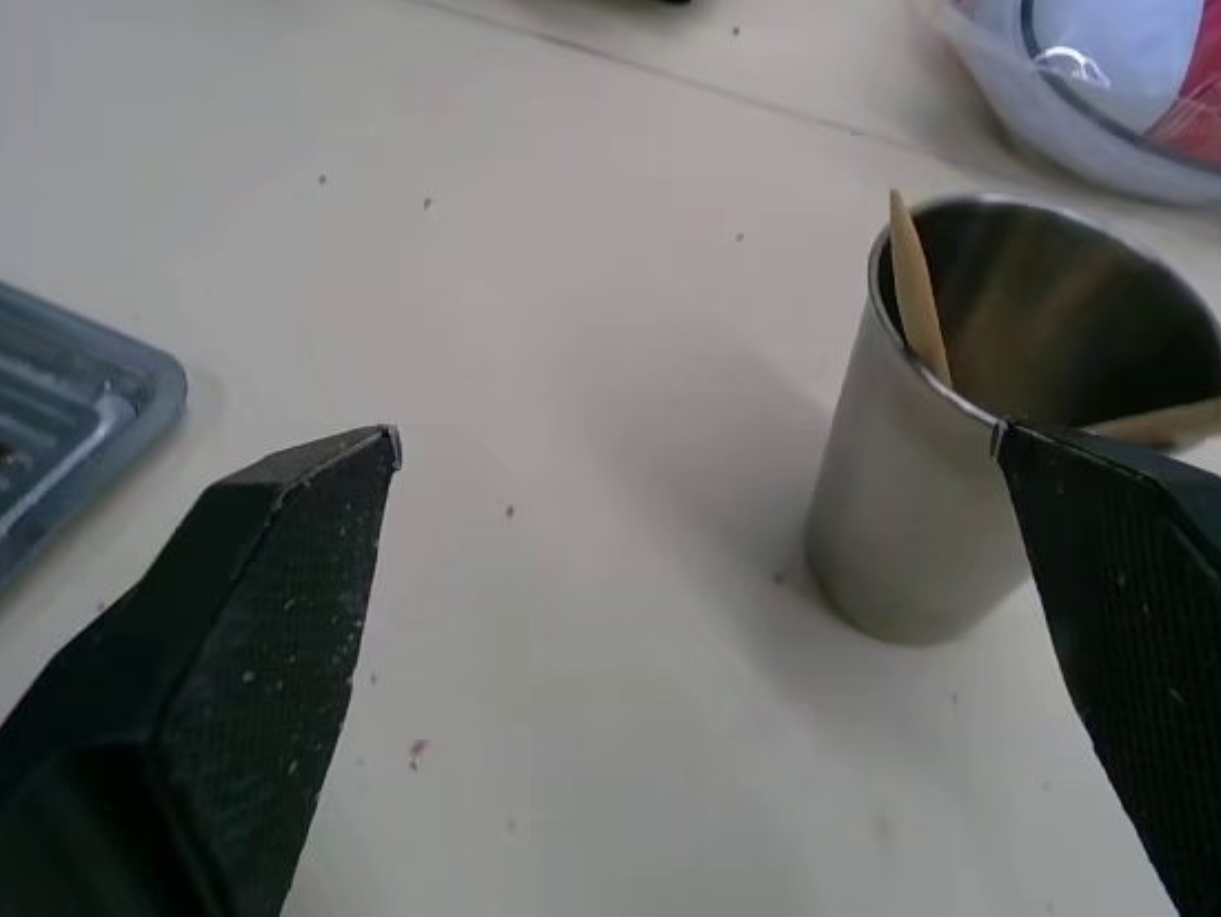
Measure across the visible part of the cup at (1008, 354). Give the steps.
Real size ~ 9.2 cm
Edge pixels: (807, 538), (1129, 246)
Size in pixels = sqrt((1129 - 807)**2 + (538 - 246)**2) = 435 px
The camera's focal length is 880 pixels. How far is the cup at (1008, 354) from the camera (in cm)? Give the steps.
Depth = focal length * real size / size in pixels = 880 * 9.2 / 435 = 18.6 cm
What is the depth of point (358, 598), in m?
0.090
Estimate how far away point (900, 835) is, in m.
0.170
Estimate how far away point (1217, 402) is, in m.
0.129
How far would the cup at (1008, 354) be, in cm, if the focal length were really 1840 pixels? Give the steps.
Depth = focal length * real size / size in pixels = 1840 * 9.2 / 435 = 38.9 cm
